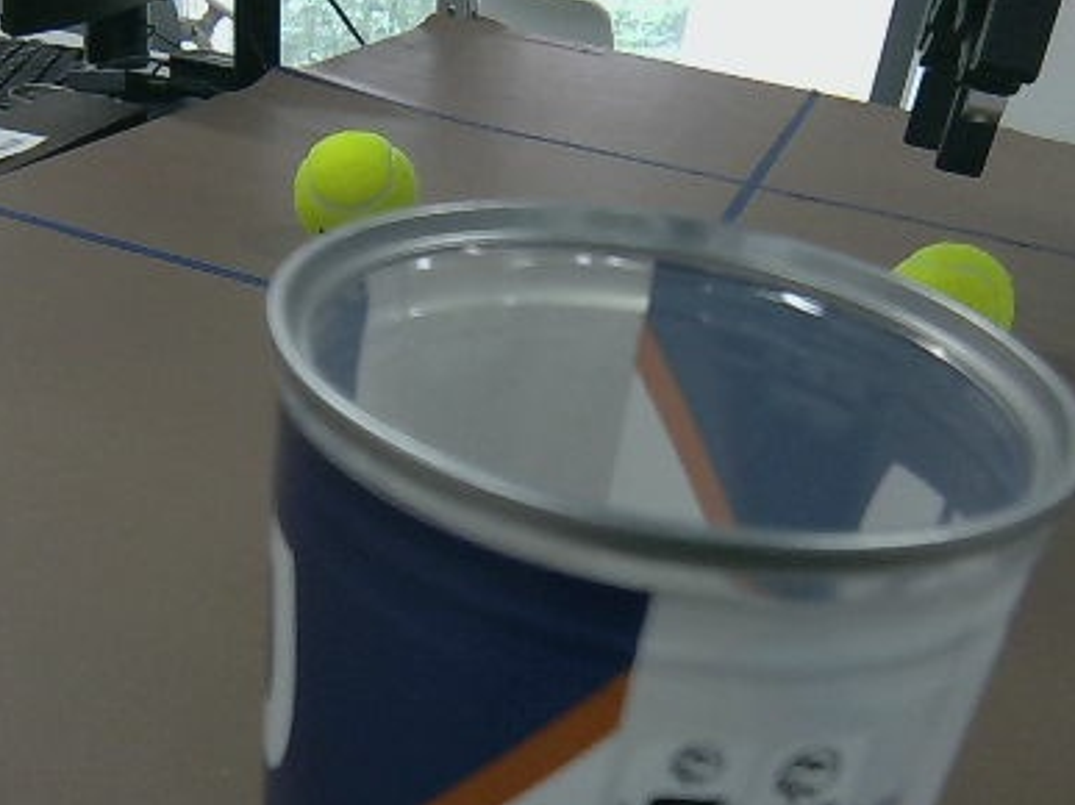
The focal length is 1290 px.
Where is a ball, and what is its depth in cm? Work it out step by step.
Pixel: (351, 176)
Edge pixels: (296, 192), (408, 158)
Size in pixels = √((408 − 296)² + (192 − 158)²) = 117 px
Physical size ≈ 6.5 cm
Depth = focal length × physical size / size in pixels = 1290 × 6.5 / 117 = 71.7 cm
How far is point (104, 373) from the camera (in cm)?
57.1
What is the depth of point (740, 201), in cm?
92.8
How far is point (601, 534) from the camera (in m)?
0.095
